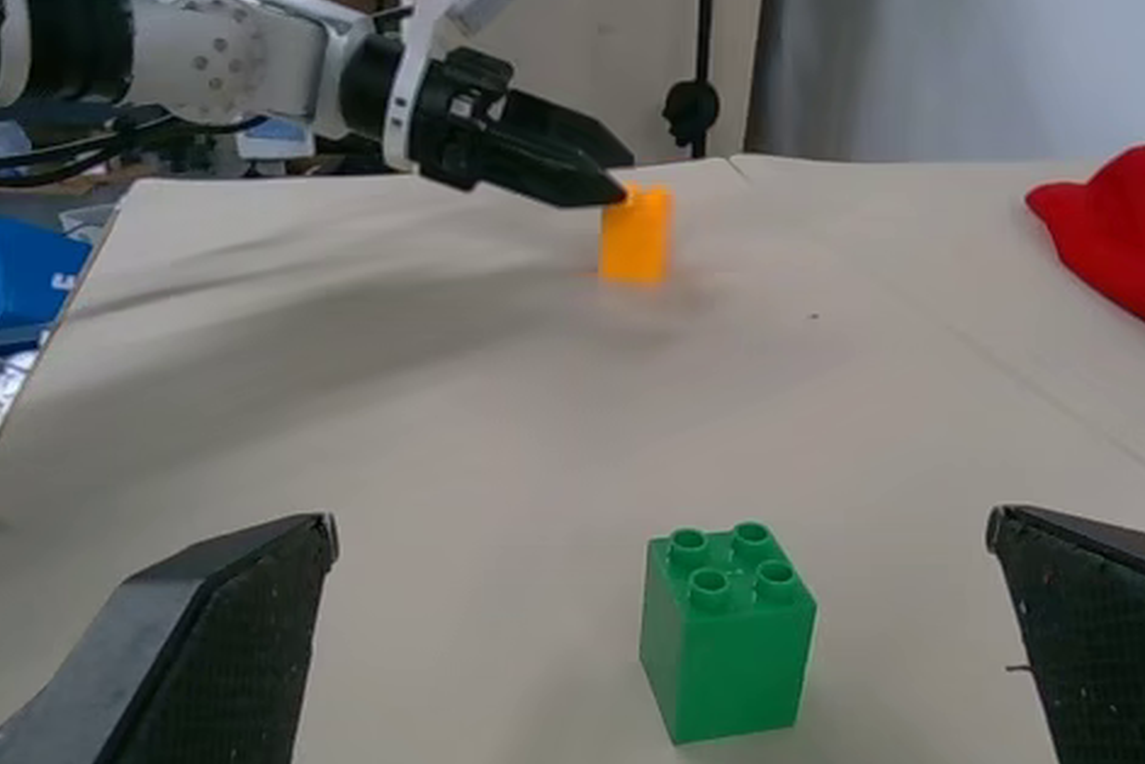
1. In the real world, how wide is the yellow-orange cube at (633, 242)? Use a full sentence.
A gripper closing on the yellow-orange cube at (633, 242) needs an opening of about 33 mm.
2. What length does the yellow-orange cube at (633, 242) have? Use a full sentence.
At full length, the yellow-orange cube at (633, 242) measures close to 46 mm.
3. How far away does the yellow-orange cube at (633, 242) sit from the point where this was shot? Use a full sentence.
From the look of it, the yellow-orange cube at (633, 242) is 476 mm from the camera.
